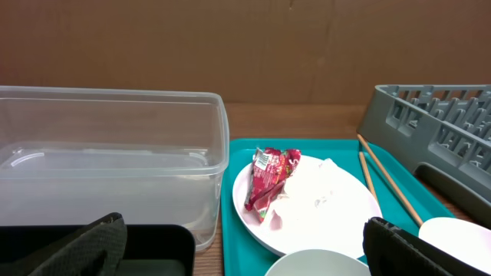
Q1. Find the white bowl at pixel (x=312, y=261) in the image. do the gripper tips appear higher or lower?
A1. higher

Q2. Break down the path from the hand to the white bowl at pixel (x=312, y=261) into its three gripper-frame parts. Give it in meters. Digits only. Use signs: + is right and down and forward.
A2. (+0.059, +0.120, +0.077)

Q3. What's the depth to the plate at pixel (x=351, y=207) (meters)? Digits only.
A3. 0.329

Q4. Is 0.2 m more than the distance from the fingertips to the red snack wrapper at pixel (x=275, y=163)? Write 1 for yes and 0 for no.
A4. 0

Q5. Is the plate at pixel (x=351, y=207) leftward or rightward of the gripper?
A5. right

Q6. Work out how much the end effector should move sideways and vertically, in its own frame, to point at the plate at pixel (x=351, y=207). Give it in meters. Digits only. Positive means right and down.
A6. (+0.141, +0.154)

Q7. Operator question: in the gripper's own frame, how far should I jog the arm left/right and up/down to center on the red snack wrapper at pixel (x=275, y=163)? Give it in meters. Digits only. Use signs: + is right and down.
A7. (+0.041, +0.116)

